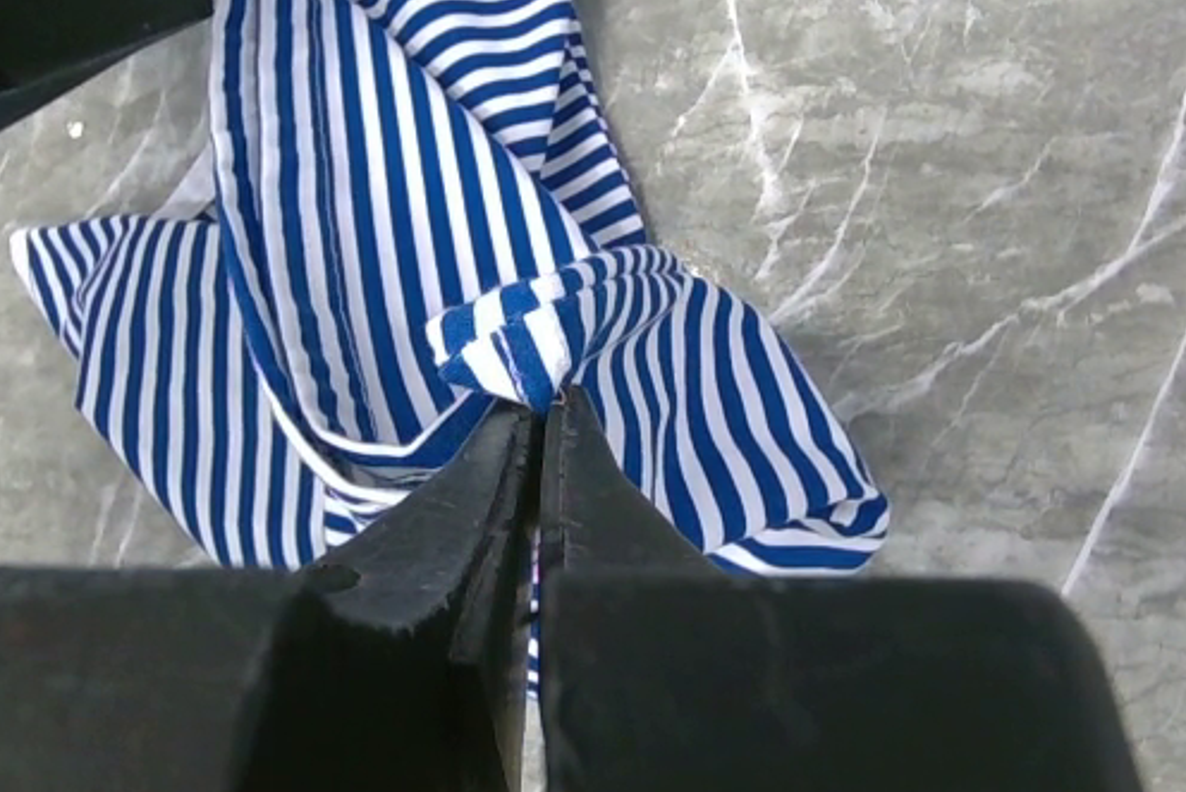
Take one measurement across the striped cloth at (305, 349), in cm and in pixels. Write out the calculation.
Physical size: about 19.0 cm
Endpoints: (110, 443), (632, 193)
Size in pixels = sqrt((632 - 110)^2 + (443 - 193)^2) = 579 px
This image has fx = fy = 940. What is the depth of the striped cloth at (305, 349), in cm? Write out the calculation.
Distance = focal length * physical size / size in pixels = 940 * 19.0 / 579 = 30.8 cm
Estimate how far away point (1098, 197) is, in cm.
26.7
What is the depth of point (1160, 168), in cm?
26.3
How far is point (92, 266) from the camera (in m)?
0.332
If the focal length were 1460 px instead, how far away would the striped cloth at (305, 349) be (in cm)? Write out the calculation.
Distance = focal length * physical size / size in pixels = 1460 * 19.0 / 579 = 47.9 cm
